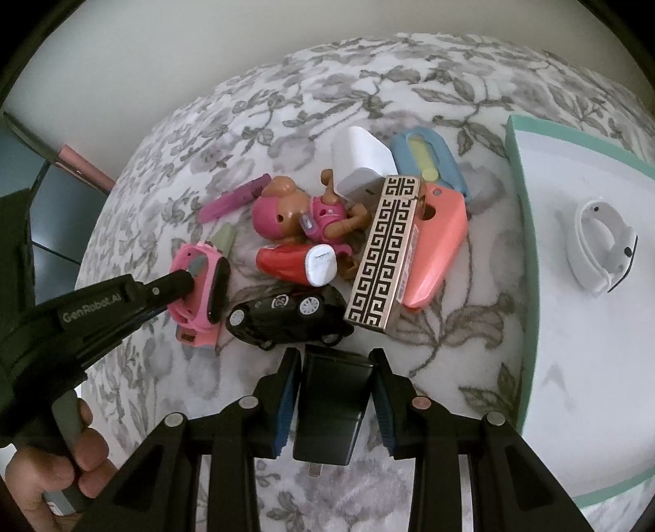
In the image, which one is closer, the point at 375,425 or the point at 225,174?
the point at 375,425

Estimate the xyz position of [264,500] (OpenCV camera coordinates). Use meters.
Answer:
(-0.045, 0.157, 0.113)

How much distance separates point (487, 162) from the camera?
143 millimetres

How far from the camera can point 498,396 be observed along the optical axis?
0.10 metres

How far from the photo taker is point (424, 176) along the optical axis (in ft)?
0.45

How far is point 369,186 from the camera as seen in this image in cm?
13.6

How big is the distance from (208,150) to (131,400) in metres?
0.33

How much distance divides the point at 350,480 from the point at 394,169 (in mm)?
189

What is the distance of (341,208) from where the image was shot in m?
0.15

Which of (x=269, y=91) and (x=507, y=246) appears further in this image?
(x=269, y=91)

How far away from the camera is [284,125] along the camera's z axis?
241 millimetres

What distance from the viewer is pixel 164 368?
0.19 meters

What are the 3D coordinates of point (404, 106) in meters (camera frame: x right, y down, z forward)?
(0.067, -0.145, 0.188)

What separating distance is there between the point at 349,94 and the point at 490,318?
24.5 cm

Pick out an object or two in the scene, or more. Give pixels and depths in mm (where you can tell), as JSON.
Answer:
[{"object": "black plug adapter", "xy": [331, 406], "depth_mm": 95}, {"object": "blue case", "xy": [426, 159], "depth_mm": 143}, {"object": "white watch", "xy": [599, 245]}, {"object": "white block", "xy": [360, 159], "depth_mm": 128}, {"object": "red tube", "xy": [294, 262], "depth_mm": 125}, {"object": "coral case", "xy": [438, 241], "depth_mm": 117}]

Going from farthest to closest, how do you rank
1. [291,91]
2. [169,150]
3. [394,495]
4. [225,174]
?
[169,150] > [291,91] > [225,174] > [394,495]

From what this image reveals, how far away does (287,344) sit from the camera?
0.15 meters

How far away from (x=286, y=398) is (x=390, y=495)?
94 mm
